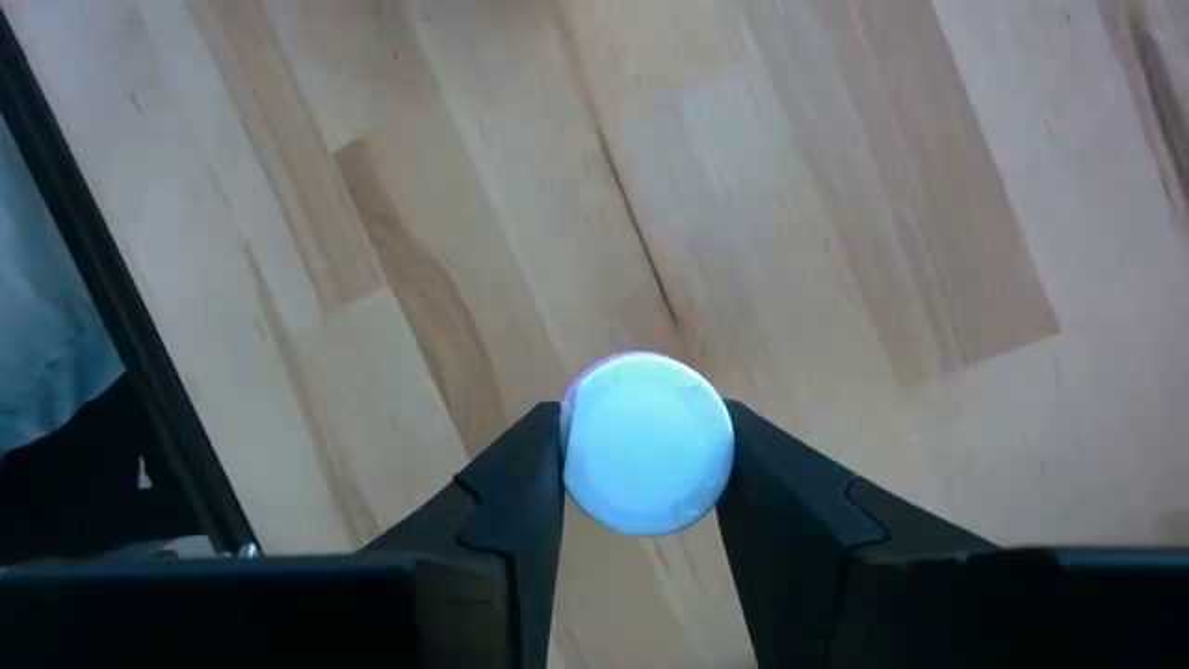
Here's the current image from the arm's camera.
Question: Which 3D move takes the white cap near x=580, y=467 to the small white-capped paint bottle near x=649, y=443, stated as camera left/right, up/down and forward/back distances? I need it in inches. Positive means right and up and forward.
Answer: 0.4, 0.1, 0.0

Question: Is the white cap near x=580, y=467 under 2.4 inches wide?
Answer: yes

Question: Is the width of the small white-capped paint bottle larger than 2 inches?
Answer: no

